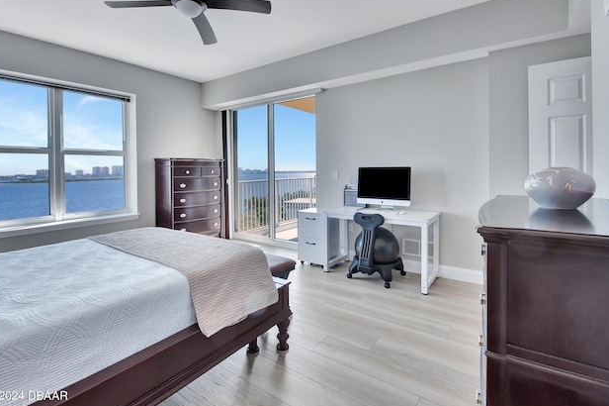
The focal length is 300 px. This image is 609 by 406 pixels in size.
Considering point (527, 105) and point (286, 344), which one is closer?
point (286, 344)

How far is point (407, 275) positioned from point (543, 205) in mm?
2417

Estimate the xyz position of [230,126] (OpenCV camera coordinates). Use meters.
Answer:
(-1.27, -1.33, 5.27)

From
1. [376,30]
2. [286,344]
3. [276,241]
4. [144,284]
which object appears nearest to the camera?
[144,284]

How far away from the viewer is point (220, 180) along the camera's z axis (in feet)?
16.1

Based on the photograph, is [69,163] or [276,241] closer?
[69,163]

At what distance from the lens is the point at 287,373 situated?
1.75m

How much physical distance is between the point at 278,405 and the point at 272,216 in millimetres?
3504

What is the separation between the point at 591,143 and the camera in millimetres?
2272

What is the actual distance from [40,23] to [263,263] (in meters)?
3.34

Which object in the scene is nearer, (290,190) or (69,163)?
(69,163)

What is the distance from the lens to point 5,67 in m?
3.14

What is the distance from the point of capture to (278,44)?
3.54 m

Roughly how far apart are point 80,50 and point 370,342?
449 centimetres

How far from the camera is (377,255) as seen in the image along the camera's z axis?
3.13 m

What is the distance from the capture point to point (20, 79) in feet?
10.7

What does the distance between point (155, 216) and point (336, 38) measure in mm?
3449

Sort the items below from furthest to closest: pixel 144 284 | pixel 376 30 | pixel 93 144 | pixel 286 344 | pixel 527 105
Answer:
1. pixel 93 144
2. pixel 376 30
3. pixel 527 105
4. pixel 286 344
5. pixel 144 284

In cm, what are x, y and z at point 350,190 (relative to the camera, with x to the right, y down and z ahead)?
(57, -15, 378)

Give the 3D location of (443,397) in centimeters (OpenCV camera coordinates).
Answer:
(71, 100, 155)

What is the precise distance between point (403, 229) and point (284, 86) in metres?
2.38

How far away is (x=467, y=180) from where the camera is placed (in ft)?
10.3

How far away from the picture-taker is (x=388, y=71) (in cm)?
335
